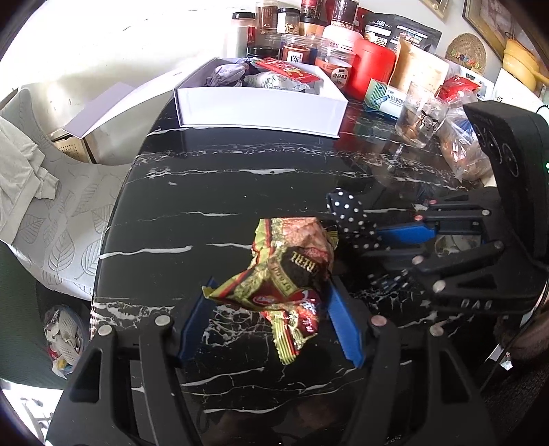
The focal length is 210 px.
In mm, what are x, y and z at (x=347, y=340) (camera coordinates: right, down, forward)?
(32, 50, 74)

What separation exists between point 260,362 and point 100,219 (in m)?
0.611

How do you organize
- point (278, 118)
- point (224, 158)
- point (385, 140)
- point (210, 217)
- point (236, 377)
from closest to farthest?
1. point (236, 377)
2. point (210, 217)
3. point (224, 158)
4. point (278, 118)
5. point (385, 140)

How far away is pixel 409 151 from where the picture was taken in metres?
0.296

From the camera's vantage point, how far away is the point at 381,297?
0.146 meters

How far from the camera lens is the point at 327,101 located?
0.750 feet

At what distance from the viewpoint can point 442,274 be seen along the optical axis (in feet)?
0.301

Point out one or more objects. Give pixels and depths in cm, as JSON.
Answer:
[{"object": "white open box", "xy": [260, 109], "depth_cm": 24.1}, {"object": "black marble table", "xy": [212, 192], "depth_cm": 19.0}, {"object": "red canister", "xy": [374, 70], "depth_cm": 33.1}]

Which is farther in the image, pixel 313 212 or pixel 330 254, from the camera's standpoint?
pixel 313 212

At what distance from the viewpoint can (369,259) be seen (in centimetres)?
14.0

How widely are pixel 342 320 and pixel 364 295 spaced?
75 mm

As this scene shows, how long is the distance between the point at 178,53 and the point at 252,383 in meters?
0.723

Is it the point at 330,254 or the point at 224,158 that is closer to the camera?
the point at 330,254

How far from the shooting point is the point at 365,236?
150mm

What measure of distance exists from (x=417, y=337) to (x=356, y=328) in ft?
0.094

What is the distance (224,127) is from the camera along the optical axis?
0.856 feet

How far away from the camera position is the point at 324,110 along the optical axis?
0.787 ft

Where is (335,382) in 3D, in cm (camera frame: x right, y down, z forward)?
(4.3, 10.8, 10.6)
